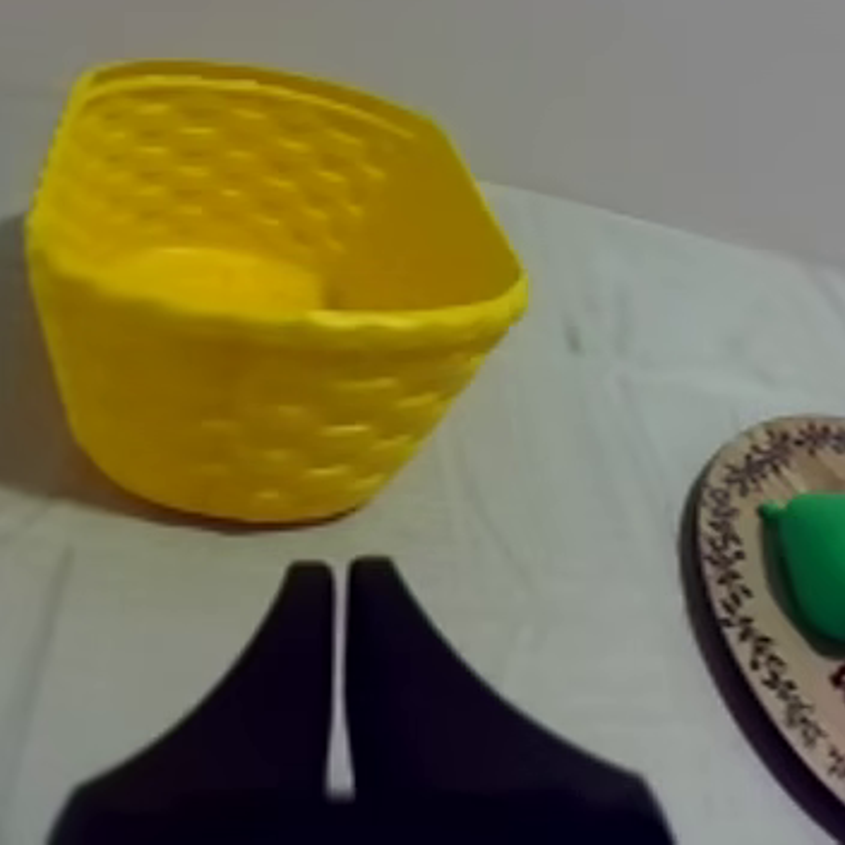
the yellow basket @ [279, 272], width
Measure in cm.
Somewhere near 17.2cm.

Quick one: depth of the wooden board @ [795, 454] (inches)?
About 19.2in from the camera.

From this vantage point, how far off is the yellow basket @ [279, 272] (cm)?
That's 52.9cm.

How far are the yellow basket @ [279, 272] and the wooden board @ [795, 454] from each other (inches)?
It comes to 12.6in.

